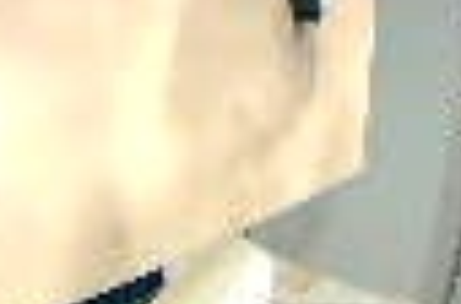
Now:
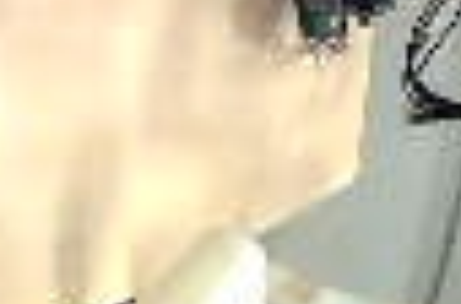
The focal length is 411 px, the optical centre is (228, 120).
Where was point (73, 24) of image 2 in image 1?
[41, 4]
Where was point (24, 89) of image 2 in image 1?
out of view
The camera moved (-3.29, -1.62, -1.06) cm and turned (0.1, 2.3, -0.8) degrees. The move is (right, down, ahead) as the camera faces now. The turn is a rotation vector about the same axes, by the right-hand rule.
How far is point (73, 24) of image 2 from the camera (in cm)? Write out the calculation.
Match in image 1: (41, 4)
Lens distortion: too large to triangulate
Estimated depth ≈ 27.5 cm
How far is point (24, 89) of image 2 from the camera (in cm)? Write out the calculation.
Match in image 1: out of view, so can't triangulate
Estimated depth ≈ 25.5 cm
